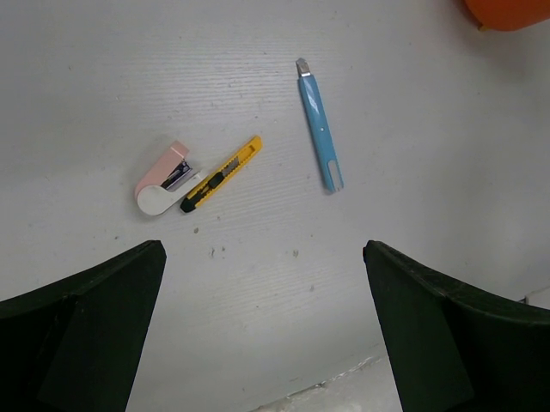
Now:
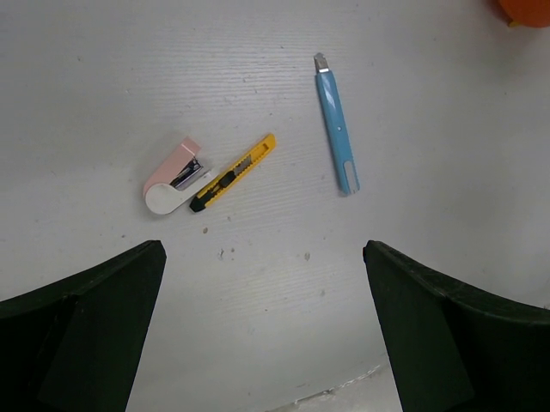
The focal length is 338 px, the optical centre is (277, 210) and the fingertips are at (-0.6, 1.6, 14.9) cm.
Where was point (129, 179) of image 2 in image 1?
[120, 182]
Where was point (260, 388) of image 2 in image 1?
[254, 383]
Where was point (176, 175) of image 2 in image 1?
[166, 177]
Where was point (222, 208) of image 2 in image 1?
[211, 208]
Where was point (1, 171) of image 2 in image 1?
out of view
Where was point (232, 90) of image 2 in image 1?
[218, 95]
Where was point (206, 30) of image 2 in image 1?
[192, 38]
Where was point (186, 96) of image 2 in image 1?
[173, 101]
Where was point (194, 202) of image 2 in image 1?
[185, 202]
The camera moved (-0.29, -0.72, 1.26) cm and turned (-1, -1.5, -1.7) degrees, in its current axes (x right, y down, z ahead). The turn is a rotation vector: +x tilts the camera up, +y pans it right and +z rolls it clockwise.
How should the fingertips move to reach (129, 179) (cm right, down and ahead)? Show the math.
Match in image 1: (120, 182)
Lens distortion: small
Corrected for the turn = (120, 182) rotated by (1, 1.5, 1.7) degrees = (131, 172)
Disparity in y = 172 − 179 = -7 px, too small to triangulate
Depth ≈ 28.6 cm
Right of the camera ≈ -12.7 cm
Down from the camera ≈ -2.7 cm
Offset = (right, down, depth) − fingertips = (-12.7, -2.7, 28.6) − (-0.6, 1.6, 14.9) = (-12.1, -4.3, 13.7) cm
Between the fingers? no
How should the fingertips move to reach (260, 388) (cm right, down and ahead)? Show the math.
Match in image 1: (254, 383)
Lens distortion: small
Corrected for the turn = (254, 383) rotated by (1, 1.5, 1.7) degrees = (258, 375)
Disparity in y = 375 − 388 = -13 px
Pixels from centre = 375 − 210 = 165 px
Depth = (focal length × move down − pixels from centre × move ahead) / disparity = (338 × (-0.72) − 165 × 1.26) / (-13) = (-243.36 − 207.9) / (-13) = -451.26 / (-13) = 34.7 cm
Right of the camera = (x − centre x) × depth / focal length = (260 − 277) × 34.7 / 338 = -1.7 cm
Down from the camera = (y − centre y) × depth / focal length = (388 − 210) × 34.7 / 338 = 18.3 cm
Offset = (right, down, depth) − fingertips = (-1.7, 18.3, 34.7) − (-0.6, 1.6, 14.9) = (-1.1, 16.7, 19.8) cm
Between the fingers? no
